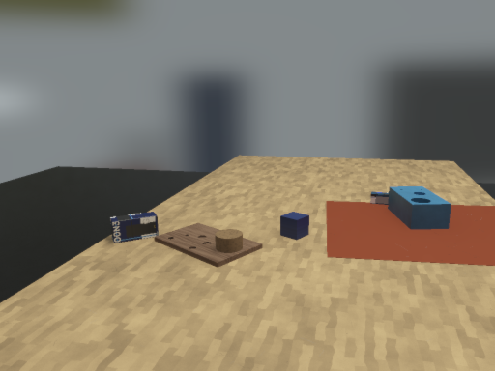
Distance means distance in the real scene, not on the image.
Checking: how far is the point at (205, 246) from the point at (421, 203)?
About 0.409 meters
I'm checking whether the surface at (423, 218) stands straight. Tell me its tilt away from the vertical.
About 0 degrees
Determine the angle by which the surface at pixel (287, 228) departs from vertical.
About 0 degrees
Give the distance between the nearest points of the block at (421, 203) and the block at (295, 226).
About 0.194 meters
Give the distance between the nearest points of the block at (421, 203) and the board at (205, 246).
About 0.293 meters
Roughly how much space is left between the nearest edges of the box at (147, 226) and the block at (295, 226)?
About 0.226 meters
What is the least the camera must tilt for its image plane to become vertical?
About 14 degrees
